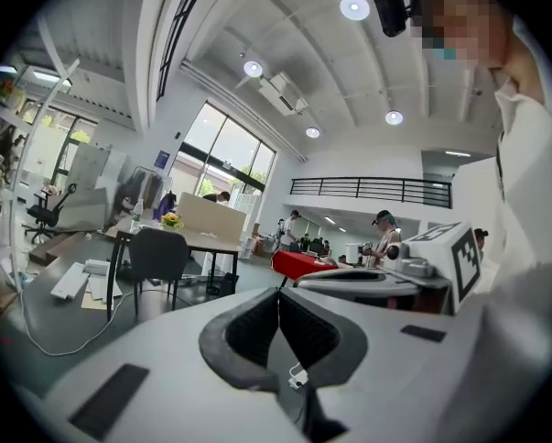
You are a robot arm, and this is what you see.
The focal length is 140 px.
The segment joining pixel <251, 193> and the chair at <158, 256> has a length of 4.74 metres.
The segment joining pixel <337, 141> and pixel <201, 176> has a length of 5.47 metres.
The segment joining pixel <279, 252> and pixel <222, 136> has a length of 4.43 metres.
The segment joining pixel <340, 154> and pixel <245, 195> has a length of 4.04 metres.
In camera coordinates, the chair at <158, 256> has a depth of 0.78 metres.
